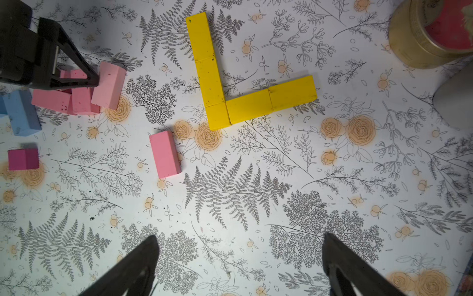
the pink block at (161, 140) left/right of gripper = left
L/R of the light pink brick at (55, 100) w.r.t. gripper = left
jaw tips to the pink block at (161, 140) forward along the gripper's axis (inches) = 6
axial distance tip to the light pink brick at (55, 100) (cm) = 19
